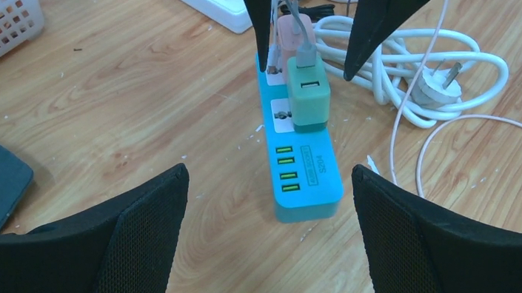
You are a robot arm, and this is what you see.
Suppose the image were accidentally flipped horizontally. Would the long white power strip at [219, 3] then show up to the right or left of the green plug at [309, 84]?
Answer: Right
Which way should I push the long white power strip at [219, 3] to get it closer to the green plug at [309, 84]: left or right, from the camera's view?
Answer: Right
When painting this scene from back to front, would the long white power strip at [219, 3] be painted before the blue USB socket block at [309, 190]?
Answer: Yes
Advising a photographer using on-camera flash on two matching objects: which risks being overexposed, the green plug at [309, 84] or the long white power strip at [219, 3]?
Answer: The green plug
